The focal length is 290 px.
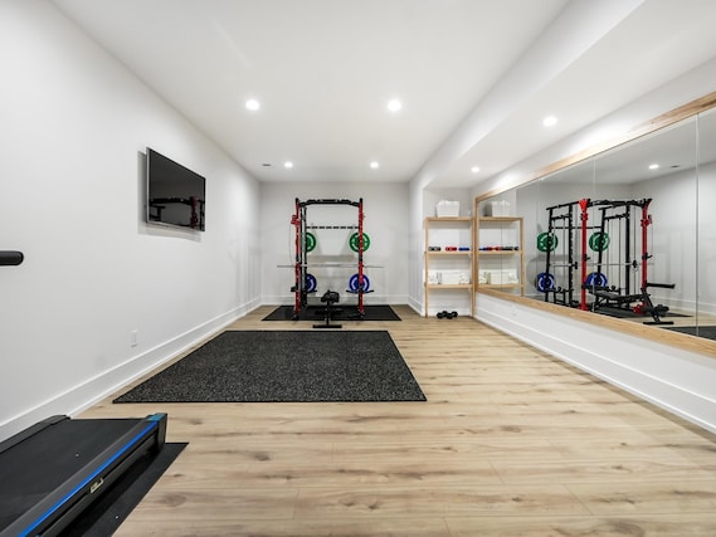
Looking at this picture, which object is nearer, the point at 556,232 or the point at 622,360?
the point at 622,360

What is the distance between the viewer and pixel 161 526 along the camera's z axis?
115 cm

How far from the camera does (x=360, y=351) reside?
132 inches

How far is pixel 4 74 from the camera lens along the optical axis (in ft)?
5.13

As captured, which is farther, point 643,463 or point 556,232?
point 556,232

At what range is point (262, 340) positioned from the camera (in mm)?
3773

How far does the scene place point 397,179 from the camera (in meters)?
6.28

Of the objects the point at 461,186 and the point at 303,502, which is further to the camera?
the point at 461,186

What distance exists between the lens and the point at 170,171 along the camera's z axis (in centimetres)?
294

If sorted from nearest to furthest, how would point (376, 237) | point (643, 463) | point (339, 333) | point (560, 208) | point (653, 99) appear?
point (643, 463), point (653, 99), point (560, 208), point (339, 333), point (376, 237)

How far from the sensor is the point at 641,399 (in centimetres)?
229

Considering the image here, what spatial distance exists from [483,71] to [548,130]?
0.96 meters

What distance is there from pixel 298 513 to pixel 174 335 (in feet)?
8.48

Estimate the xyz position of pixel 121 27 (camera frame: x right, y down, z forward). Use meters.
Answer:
(-1.70, -1.74, 2.04)

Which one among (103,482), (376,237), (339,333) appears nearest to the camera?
(103,482)

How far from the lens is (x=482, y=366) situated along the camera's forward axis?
2.94 meters

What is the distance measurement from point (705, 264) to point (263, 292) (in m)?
6.31

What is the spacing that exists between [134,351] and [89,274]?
2.65 feet

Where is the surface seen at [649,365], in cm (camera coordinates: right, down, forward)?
(220, 73, 230)

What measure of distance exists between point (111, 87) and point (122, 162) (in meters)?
0.58

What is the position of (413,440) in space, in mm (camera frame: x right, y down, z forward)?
(323, 1016, 1740)

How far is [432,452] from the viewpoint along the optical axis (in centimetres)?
164

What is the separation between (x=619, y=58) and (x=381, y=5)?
5.10ft
